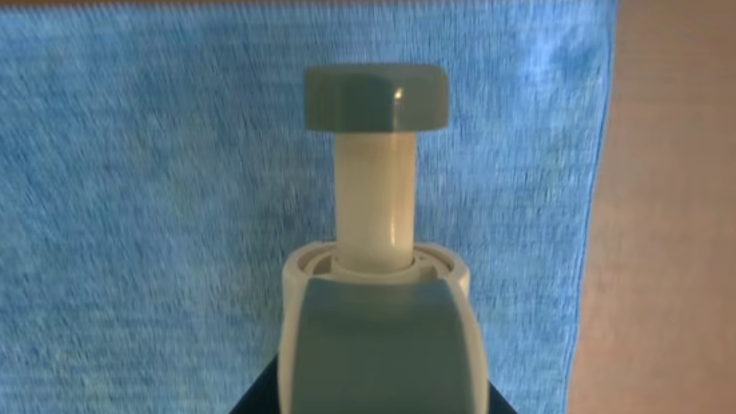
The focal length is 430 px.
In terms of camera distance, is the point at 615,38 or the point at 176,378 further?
the point at 176,378

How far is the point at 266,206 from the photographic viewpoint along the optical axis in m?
0.174

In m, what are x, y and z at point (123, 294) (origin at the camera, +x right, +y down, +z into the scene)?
(-0.104, 0.037, 0.182)

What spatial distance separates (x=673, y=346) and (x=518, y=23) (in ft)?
0.491

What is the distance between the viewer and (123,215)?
0.576 ft

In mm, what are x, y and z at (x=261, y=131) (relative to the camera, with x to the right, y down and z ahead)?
(-42, -30, 168)

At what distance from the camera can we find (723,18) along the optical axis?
161 mm

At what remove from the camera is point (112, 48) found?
163 mm

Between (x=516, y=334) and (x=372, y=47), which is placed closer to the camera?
(x=372, y=47)

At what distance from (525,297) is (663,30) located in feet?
0.375

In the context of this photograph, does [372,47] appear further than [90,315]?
No

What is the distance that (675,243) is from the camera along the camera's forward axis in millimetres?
178

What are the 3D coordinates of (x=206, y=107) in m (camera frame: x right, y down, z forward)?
(-0.063, -0.039, 0.167)

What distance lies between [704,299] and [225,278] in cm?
20.0

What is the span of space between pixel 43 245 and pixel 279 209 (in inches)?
4.05

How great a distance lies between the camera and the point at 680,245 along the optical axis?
17.8cm

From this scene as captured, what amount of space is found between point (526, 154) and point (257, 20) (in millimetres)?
114

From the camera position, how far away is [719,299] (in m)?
0.182

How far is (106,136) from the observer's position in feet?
0.556

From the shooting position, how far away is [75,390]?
191mm

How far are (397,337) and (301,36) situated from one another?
0.130 m
